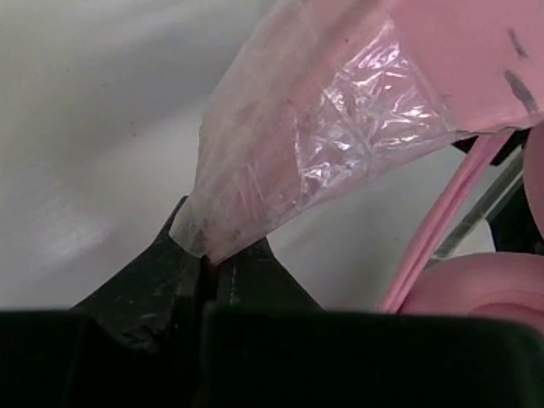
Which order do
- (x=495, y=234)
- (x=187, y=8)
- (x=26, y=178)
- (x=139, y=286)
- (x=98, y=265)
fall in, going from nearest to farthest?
1. (x=139, y=286)
2. (x=26, y=178)
3. (x=98, y=265)
4. (x=187, y=8)
5. (x=495, y=234)

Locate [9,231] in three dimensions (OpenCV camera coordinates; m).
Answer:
(-0.096, 0.010, 0.213)

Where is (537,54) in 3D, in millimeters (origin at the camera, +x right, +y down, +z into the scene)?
(47, -27, 105)

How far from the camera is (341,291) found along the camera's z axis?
0.352 meters

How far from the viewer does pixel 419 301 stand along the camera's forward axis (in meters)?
0.224

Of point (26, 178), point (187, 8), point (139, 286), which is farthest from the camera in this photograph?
point (187, 8)

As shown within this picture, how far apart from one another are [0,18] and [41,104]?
0.034 meters

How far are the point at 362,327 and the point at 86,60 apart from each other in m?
0.220

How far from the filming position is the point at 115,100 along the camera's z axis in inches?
9.45

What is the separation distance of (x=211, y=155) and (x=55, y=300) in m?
0.150

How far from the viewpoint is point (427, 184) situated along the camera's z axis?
412 millimetres

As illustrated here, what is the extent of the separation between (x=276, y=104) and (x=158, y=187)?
17.0cm

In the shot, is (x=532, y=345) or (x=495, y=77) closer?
(x=532, y=345)

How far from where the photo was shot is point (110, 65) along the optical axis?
238 mm

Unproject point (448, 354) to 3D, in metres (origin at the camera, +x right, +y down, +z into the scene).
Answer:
(0.010, 0.008, 0.034)

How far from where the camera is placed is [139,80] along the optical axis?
0.247 metres

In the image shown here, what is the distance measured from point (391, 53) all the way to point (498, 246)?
1.340ft

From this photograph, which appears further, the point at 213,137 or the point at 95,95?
the point at 95,95

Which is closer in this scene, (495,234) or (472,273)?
(472,273)

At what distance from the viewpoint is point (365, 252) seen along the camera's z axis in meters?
0.366

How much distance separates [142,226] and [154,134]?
0.131ft

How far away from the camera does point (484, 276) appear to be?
22.8 cm

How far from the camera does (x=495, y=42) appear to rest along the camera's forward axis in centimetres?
10.4
